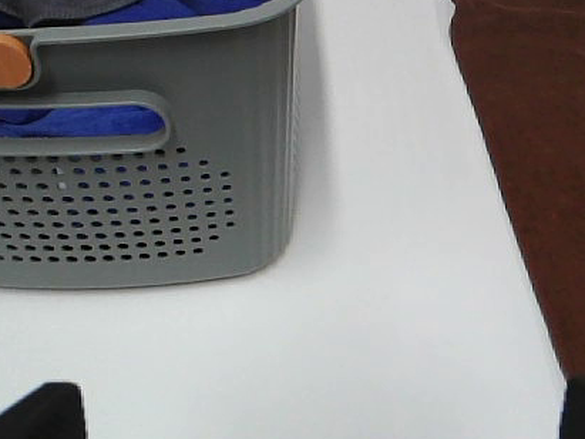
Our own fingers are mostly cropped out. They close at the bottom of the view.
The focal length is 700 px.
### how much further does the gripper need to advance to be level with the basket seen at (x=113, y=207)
Roughly 26.2 cm ahead of the tips.

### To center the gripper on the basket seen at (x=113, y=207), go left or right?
Looks like left.

